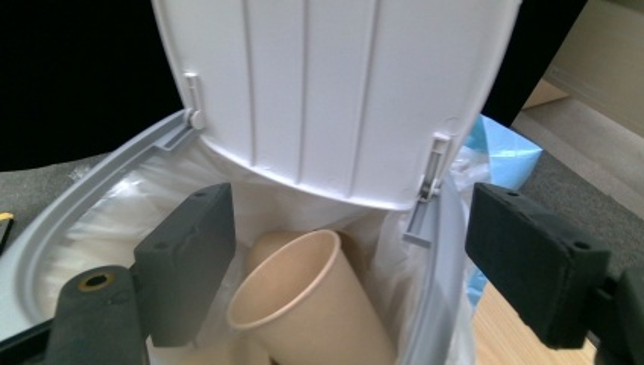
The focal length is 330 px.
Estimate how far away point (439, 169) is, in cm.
15.4
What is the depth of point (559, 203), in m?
1.269
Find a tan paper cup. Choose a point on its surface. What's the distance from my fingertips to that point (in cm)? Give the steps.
Where the fingertips would meet: at (347, 201), depth ≈ 11.2 cm
Tan paper cup: at (301, 307), depth ≈ 15.1 cm
Ahead = object depth - fingertip depth = 15.1 - 11.2 = 3.9 cm
Right of the fingertips ≈ -1.8 cm
Down from the fingertips ≈ 5.1 cm
Distance = √(ahead² + right² + down²) = √(3.9² + (-1.8)² + 5.1²) = 6.7 cm
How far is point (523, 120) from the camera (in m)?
1.627
